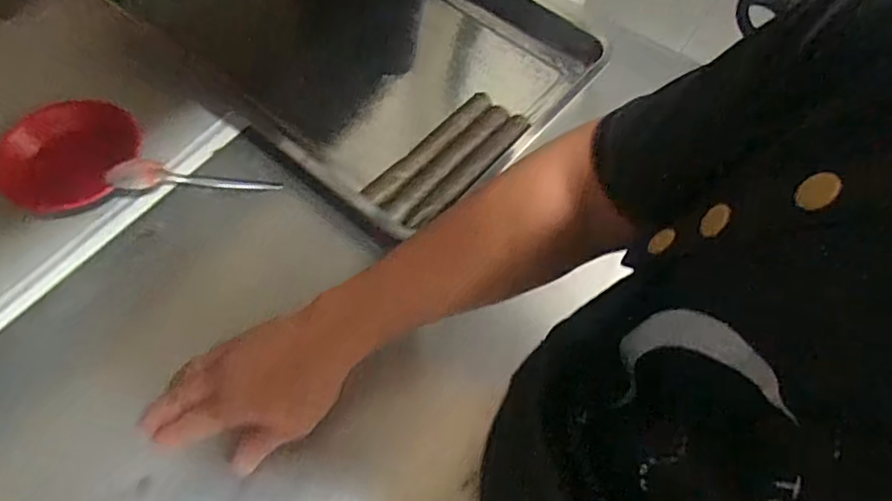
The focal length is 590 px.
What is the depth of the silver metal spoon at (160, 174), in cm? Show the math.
Opposite edges: (106, 183), (281, 184)
Physical span parallel to the image plane: about 18.6 cm
Span in the image = sqrt((281 - 106)^2 + (184 - 183)^2) = 175 px
Depth = focal length * physical span / span in the image = 590 * 18.6 / 175 = 62.7 cm
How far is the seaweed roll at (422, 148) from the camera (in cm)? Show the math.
Opposite edges: (367, 201), (488, 97)
Physical span parallel to the image plane: about 18.2 cm
Span in the image = sqrt((488 - 367)^2 + (201 - 97)^2) = 160 px
Depth = focal length * physical span / span in the image = 590 * 18.2 / 160 = 67.1 cm
